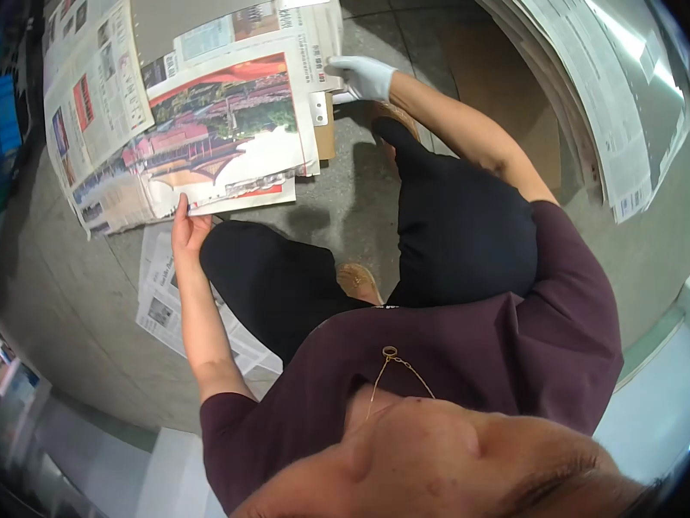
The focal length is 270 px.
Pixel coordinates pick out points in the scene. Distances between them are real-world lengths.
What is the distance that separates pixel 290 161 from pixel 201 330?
335mm

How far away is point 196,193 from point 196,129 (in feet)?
0.419

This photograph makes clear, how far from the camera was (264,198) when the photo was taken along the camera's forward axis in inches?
18.60

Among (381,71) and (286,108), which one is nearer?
(381,71)

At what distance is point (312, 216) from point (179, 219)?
13.05 inches

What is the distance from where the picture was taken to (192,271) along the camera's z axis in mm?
416

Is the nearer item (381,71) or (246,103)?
(381,71)

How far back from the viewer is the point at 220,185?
1.427ft

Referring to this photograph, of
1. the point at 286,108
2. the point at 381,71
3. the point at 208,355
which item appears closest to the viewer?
the point at 381,71

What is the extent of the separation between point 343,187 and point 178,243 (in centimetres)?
39.2

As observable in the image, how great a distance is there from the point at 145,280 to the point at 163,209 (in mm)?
528

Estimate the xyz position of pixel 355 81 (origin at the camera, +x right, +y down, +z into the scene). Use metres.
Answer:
(0.021, -0.306, 0.384)

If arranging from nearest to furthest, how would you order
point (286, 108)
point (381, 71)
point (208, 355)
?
1. point (381, 71)
2. point (208, 355)
3. point (286, 108)

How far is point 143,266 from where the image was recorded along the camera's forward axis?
0.745 m

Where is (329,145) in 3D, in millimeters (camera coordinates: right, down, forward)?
(-27, -211, 461)

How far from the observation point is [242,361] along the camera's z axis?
996 mm

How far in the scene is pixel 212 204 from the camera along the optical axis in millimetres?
443

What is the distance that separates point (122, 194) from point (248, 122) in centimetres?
37.1

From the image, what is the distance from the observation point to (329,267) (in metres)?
0.600

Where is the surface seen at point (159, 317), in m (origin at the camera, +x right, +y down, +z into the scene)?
(-0.756, 0.243, 0.875)

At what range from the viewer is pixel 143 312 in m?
0.867

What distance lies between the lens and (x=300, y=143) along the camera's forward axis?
1.447 feet
